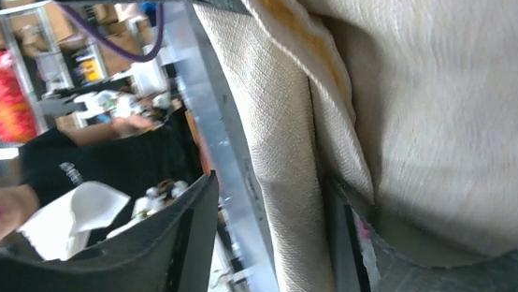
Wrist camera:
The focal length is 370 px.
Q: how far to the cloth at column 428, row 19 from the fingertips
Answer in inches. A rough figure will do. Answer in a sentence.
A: The cloth at column 428, row 19 is located 4 inches from the end effector's fingertips.
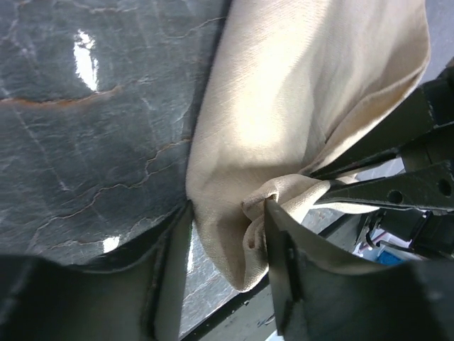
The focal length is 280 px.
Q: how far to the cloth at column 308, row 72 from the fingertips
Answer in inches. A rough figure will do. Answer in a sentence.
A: The cloth is located 4 inches from the end effector's fingertips.
